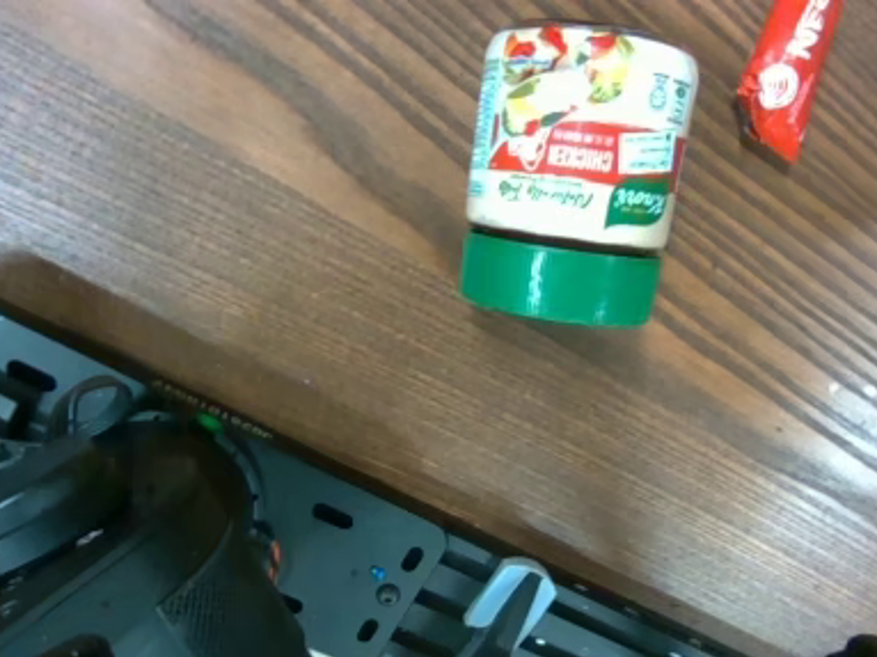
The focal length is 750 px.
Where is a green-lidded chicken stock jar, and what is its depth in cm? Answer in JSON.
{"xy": [589, 83], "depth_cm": 20.7}
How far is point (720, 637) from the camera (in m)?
0.35
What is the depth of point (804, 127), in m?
0.27
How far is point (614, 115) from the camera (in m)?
0.21
